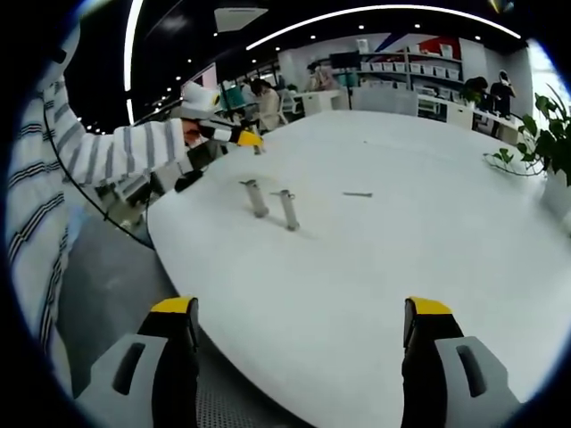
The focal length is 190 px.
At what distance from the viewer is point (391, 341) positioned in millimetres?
133

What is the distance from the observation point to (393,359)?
117 millimetres

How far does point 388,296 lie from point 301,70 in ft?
19.032

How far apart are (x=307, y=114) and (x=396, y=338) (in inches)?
146.94

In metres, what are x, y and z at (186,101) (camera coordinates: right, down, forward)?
(-0.203, -0.216, 0.258)

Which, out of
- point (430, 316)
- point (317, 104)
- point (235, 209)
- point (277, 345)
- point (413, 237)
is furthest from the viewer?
point (317, 104)

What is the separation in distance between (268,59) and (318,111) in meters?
3.007

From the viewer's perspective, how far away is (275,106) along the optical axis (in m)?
2.142

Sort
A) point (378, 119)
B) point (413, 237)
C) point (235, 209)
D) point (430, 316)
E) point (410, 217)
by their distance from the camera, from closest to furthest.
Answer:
point (430, 316) < point (413, 237) < point (410, 217) < point (235, 209) < point (378, 119)

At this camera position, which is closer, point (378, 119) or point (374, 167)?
point (374, 167)

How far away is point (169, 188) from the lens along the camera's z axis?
181.3cm

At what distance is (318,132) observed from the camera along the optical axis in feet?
2.209

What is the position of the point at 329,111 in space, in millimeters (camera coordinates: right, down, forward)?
(211, -660, 1040)

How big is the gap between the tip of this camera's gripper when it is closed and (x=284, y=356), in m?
0.075

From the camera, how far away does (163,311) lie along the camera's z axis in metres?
0.073

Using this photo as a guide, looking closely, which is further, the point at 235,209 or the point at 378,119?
the point at 378,119

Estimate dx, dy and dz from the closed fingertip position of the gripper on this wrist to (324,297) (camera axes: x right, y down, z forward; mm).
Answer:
(26, 25, 63)

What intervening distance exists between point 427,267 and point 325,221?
6.37 inches

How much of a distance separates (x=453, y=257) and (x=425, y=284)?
2.57 inches

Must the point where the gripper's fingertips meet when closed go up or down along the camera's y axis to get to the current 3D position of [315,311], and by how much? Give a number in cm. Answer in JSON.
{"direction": "down", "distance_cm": 3.6}

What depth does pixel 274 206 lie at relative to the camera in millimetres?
338

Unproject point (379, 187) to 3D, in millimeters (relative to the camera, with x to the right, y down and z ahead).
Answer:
(154, -54, 321)

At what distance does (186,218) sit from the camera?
1.226ft

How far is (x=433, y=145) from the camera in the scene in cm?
44.4

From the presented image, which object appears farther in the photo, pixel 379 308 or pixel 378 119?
pixel 378 119

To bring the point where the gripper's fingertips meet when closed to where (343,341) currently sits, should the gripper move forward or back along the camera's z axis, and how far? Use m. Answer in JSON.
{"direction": "forward", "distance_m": 0.020}

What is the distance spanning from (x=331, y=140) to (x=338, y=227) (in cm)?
40.5
